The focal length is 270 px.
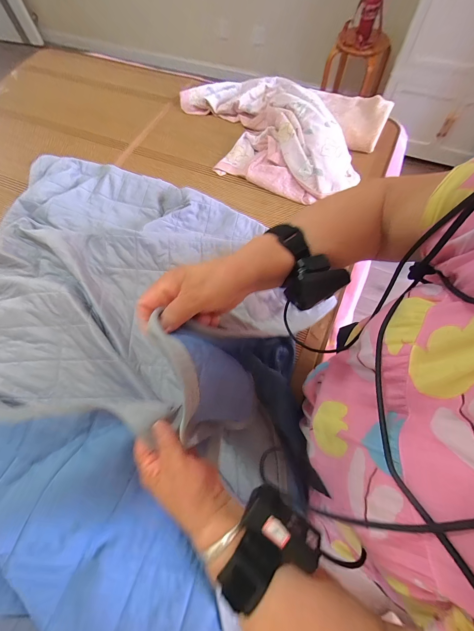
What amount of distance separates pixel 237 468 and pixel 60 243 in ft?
2.424

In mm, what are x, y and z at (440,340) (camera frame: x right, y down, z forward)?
(169, 21, 221)

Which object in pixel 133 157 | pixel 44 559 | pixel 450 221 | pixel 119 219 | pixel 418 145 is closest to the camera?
pixel 450 221

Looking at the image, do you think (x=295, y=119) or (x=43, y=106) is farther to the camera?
(x=43, y=106)

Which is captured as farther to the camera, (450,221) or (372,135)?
(372,135)

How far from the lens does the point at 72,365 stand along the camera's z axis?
0.668m

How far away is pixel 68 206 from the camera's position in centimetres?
86.1

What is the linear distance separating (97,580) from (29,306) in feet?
2.028

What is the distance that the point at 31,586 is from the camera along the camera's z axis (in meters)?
0.376

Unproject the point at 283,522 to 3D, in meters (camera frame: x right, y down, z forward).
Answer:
(0.040, 0.179, 0.231)

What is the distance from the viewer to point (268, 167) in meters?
0.897

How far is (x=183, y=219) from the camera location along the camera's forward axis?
0.817 metres

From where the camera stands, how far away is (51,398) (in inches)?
25.02

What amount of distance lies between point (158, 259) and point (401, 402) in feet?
2.267

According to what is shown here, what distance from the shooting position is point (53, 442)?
373mm

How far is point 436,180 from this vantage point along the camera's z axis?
0.280 m

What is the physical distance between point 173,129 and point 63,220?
560 millimetres

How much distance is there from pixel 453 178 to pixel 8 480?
65.2cm

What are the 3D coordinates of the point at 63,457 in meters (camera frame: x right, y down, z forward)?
(-0.236, 0.193, 0.363)

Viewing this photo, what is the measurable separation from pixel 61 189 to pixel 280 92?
2.755 feet

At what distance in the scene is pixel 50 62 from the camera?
1225 mm

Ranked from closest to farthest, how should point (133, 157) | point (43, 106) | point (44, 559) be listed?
point (44, 559)
point (133, 157)
point (43, 106)

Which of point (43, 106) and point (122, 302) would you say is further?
point (43, 106)
